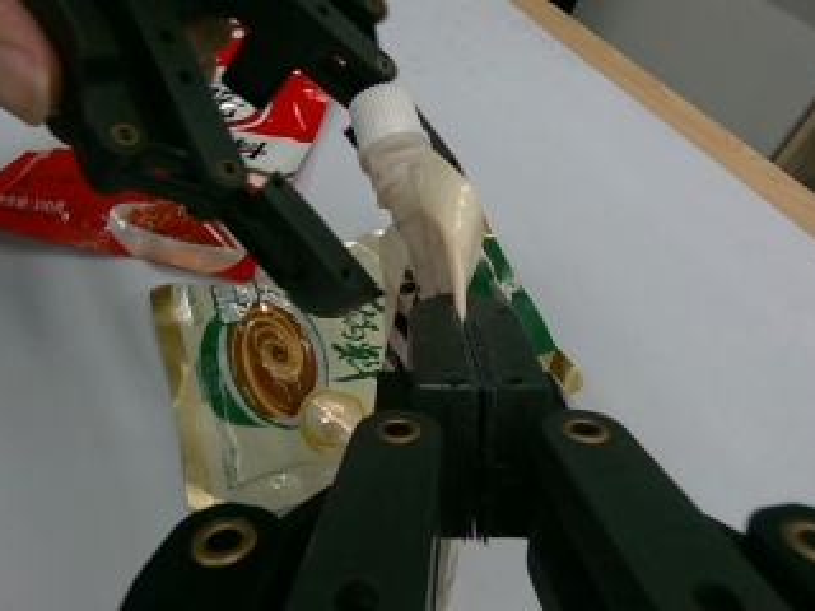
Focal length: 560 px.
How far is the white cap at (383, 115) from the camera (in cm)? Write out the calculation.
Physical size ≈ 1.9 cm
Opposite edges: (353, 120), (416, 111)
Size in pixels = √((416 − 353)² + (120 − 111)²) = 64 px
Distance from the camera = focal length × physical size / size in pixels = 560 × 1.9 / 64 = 16.6 cm
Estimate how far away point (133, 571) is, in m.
0.200
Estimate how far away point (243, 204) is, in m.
0.136
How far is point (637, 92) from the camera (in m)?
0.513
